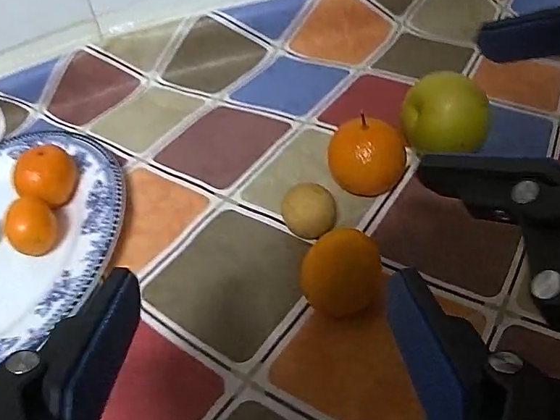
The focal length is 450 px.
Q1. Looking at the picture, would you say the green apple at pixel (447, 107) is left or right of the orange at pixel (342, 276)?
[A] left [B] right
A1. B

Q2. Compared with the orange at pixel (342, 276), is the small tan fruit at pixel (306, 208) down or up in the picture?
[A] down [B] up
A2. B

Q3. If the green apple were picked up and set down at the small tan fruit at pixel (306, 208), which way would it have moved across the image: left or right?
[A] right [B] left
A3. B

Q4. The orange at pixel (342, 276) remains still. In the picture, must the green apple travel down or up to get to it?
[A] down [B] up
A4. A

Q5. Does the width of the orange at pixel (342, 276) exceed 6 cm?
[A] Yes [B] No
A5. B

